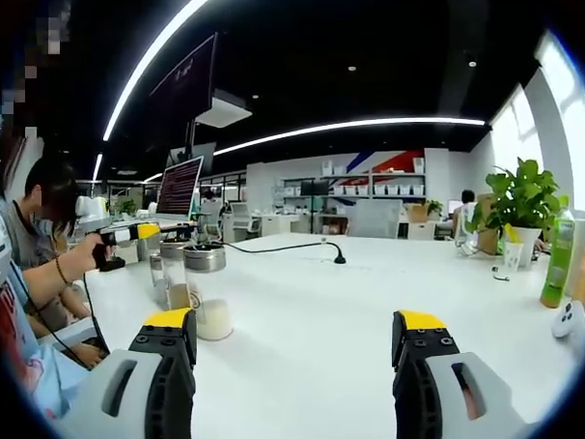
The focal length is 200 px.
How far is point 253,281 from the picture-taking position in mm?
454

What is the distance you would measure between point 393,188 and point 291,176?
285.4 centimetres

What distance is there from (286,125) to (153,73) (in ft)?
9.407

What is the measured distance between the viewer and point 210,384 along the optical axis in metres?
0.140

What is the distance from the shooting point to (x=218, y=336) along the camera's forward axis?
0.221 metres

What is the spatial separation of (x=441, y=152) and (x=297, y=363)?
5631 mm

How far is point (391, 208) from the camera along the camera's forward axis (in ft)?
4.785

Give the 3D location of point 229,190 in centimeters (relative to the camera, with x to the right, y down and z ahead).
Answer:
(-184.8, -83.4, 571.7)

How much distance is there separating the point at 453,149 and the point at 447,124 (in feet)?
3.430

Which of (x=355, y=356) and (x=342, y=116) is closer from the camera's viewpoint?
(x=355, y=356)

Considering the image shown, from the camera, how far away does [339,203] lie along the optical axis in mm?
5471

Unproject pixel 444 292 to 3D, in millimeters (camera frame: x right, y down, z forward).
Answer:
(317, 152, 317)

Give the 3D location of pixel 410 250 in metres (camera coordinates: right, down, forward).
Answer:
(0.487, 0.129, 0.731)

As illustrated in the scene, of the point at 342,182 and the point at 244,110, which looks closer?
the point at 244,110

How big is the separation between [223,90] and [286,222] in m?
2.632

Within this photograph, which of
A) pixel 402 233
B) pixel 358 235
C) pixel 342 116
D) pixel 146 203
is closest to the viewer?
pixel 358 235

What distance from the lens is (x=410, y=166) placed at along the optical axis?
4422 millimetres

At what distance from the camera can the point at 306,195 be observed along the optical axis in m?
4.312

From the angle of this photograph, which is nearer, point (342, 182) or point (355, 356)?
point (355, 356)

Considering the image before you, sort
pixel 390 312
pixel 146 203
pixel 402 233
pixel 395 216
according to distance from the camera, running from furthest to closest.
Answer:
pixel 146 203
pixel 402 233
pixel 395 216
pixel 390 312

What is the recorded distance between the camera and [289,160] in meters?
5.799

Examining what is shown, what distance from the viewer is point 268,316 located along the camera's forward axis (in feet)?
0.971

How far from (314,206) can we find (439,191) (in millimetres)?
3162
